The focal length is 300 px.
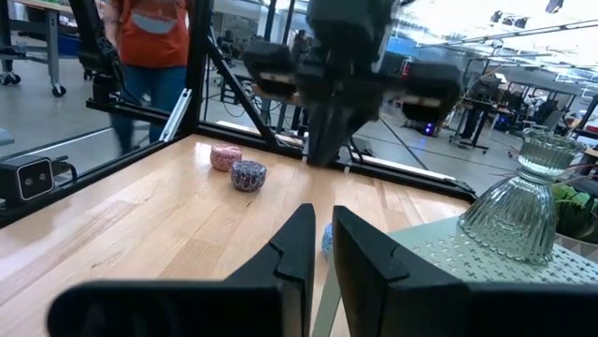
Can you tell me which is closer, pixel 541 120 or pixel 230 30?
pixel 230 30

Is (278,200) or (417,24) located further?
(417,24)

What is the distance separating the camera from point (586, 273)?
22.6 cm

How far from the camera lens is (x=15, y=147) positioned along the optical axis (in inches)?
79.73

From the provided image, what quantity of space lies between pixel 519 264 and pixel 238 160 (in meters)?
0.473

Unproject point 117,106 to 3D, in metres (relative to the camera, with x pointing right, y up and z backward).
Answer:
(-0.478, 0.165, -0.799)

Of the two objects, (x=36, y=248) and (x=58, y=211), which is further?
(x=58, y=211)

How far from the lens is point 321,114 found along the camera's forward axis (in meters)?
0.278

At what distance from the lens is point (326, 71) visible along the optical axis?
266 millimetres

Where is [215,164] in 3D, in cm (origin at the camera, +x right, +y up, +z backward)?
(-16.0, 0.9, -59.3)

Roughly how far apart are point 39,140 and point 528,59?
5.868 meters

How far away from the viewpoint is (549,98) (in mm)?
4313

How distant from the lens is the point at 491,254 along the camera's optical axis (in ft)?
0.725

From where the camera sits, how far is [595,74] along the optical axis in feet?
13.426

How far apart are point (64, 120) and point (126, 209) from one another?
2976mm

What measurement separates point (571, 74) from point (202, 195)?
18.675ft

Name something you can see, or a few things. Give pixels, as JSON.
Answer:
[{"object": "clear ribbed-glass holder", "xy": [523, 202]}]

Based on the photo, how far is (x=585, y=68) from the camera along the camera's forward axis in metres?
4.171
